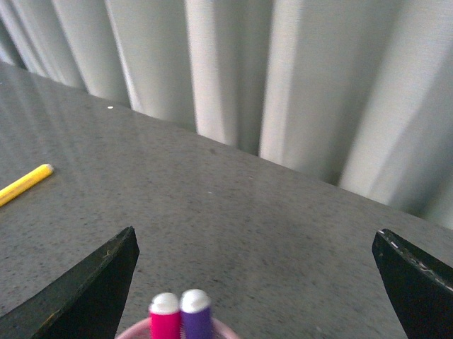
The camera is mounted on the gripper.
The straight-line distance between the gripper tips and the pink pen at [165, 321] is seven centimetres.
